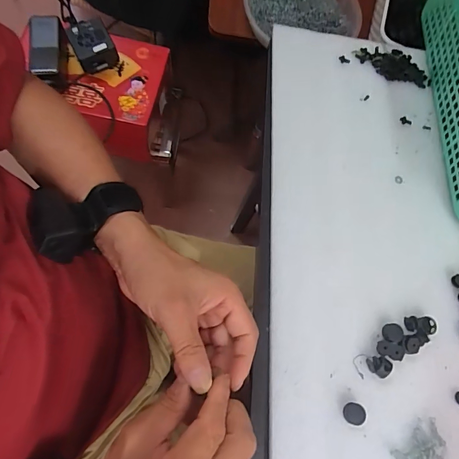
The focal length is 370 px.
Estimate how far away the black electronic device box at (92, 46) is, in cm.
72.2
